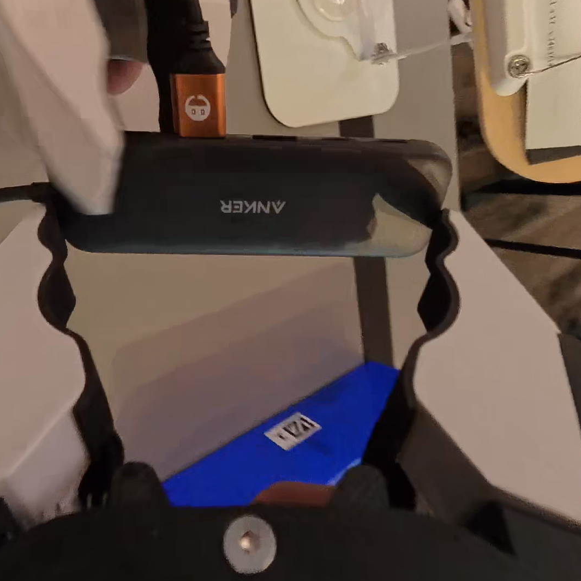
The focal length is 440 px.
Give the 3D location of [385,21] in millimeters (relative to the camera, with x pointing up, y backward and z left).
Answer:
(263, -404, -88)

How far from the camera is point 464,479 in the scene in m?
0.068

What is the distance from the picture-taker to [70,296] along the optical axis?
10.2 cm

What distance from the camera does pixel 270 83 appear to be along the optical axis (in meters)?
0.339

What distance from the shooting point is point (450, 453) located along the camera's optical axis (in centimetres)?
7.0

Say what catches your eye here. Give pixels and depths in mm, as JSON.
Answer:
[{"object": "dark grey USB hub", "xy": [250, 207], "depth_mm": 132}, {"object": "orange USB plug", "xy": [197, 105], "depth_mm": 120}]

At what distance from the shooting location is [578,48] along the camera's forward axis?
0.235m

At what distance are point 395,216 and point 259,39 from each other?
10.30 inches

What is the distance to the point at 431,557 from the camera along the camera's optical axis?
54 mm

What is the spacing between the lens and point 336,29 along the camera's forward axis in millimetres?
365

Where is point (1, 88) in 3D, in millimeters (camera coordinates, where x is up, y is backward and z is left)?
(46, -87, 65)

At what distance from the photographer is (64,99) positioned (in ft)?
0.296
